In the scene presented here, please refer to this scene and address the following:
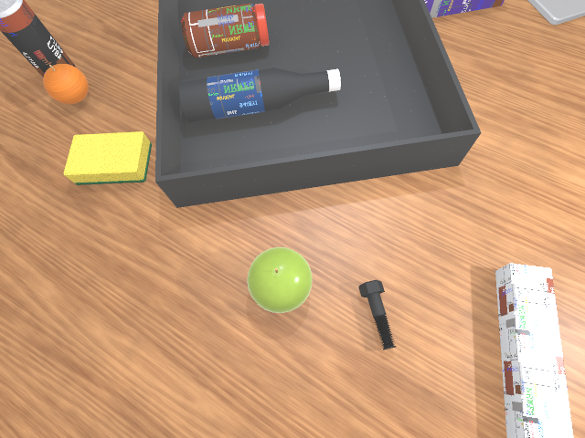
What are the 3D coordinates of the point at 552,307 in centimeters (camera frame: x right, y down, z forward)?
(28.0, 9.6, 38.5)

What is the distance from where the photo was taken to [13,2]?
491mm

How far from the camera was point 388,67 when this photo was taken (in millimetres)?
577

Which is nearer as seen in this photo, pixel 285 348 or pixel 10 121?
pixel 285 348

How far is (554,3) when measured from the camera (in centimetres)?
60.2

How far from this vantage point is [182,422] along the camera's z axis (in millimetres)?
395

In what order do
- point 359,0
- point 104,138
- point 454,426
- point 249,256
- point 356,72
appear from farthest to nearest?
1. point 359,0
2. point 356,72
3. point 104,138
4. point 249,256
5. point 454,426

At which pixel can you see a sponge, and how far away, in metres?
(108, 158), 0.503 metres

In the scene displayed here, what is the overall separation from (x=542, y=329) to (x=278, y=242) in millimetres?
311

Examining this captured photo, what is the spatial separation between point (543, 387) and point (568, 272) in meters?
0.16

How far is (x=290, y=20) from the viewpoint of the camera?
63.4 centimetres

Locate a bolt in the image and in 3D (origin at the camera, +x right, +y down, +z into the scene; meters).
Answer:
(377,310), at (0.098, 0.106, 0.411)

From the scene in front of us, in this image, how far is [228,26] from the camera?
1.821 feet

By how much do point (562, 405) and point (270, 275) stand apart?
1.033 feet

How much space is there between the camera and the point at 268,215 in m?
0.49

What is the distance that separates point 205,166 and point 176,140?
57mm

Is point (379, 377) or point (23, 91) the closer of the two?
point (379, 377)

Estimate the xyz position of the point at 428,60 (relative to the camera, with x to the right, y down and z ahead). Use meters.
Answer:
(0.202, -0.236, 0.533)

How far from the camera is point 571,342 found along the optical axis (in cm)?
40.5

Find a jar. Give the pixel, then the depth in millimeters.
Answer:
(225, 29), 556 millimeters
